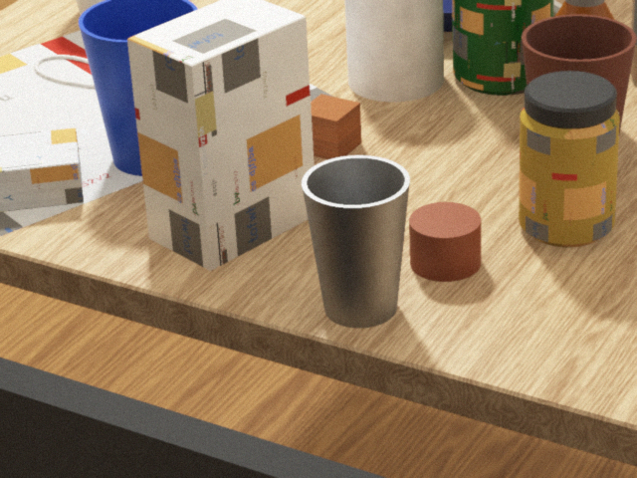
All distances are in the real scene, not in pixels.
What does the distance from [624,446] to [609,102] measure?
242 millimetres

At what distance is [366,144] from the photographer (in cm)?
134.7

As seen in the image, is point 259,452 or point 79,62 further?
point 79,62

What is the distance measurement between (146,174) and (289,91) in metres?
0.113

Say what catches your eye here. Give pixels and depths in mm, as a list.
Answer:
- box (223, 127): 1160 mm
- cup (357, 236): 1088 mm

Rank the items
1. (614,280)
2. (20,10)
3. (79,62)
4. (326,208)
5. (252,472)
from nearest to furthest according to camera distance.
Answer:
(252,472) < (326,208) < (614,280) < (79,62) < (20,10)

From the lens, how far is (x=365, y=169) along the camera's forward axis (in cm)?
113.2

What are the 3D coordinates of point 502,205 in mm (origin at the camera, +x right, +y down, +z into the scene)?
(130, -24, 1258)

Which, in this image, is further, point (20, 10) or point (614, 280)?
point (20, 10)

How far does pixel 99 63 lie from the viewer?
1.272 metres

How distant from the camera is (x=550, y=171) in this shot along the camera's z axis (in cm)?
117.2

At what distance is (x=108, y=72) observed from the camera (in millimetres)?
1271

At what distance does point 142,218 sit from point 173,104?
0.454 feet

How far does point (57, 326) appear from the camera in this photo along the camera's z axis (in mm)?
2287

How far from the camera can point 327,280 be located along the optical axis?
1.119 m

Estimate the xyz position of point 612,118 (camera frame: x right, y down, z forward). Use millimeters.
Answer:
(194, -80, 1171)

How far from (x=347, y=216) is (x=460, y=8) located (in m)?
0.361

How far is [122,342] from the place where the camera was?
7.374 feet
